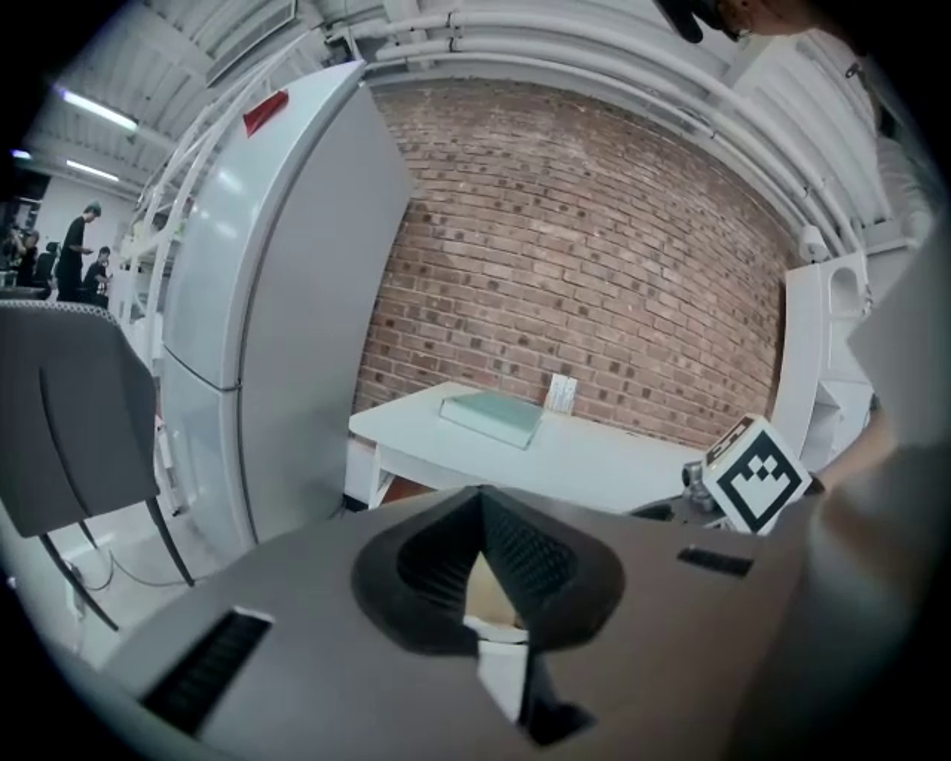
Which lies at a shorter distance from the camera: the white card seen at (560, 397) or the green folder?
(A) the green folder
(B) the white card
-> A
